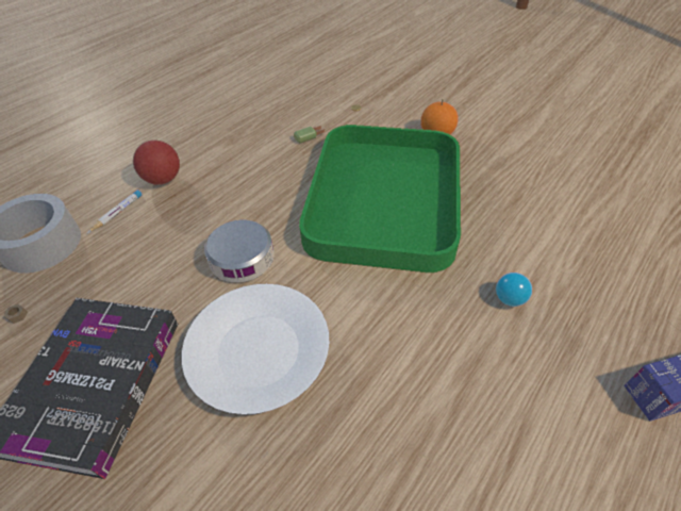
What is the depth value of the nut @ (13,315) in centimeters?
53.8 cm
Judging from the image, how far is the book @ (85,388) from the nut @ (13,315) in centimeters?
16.8 cm
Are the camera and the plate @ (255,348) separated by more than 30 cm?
yes
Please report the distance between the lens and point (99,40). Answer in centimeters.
105.2 cm
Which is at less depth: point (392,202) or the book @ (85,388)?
the book @ (85,388)
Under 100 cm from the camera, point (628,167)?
yes
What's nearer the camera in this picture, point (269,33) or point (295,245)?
point (295,245)
